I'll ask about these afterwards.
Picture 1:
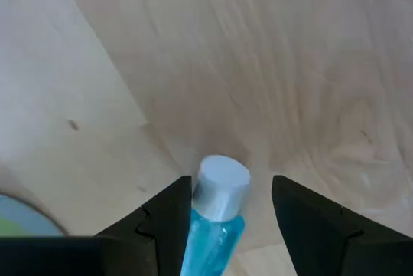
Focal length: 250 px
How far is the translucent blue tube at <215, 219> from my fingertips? 0.022m
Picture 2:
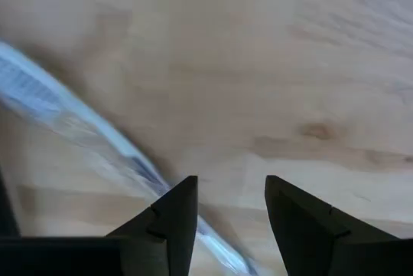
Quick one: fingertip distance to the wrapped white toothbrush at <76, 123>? 0.075m
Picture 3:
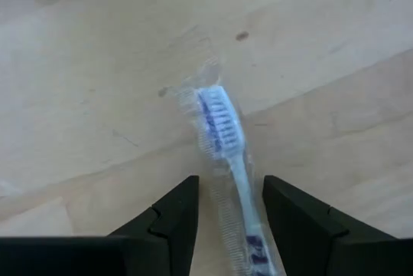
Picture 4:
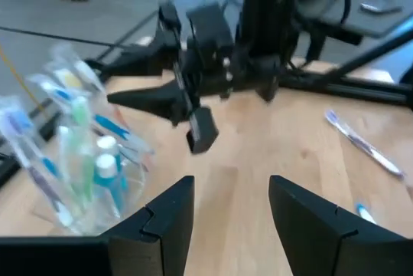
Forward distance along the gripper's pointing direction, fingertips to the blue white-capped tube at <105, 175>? 0.172m
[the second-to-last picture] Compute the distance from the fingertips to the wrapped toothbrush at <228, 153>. 0.014m
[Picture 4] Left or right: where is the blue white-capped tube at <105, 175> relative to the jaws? left
